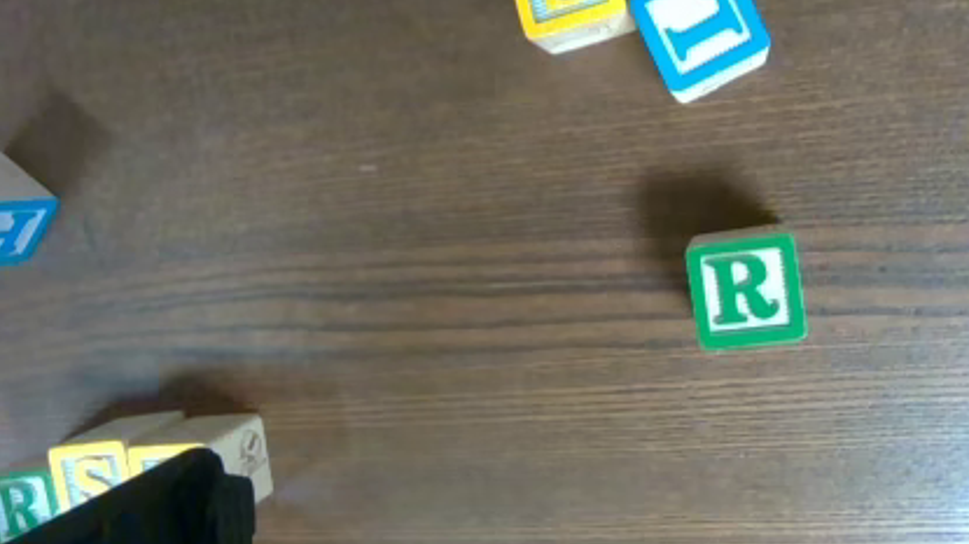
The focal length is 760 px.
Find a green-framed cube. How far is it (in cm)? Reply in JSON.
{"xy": [739, 262], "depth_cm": 21.2}
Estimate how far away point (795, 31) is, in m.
0.23
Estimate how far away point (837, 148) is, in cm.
23.5
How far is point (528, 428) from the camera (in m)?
0.26
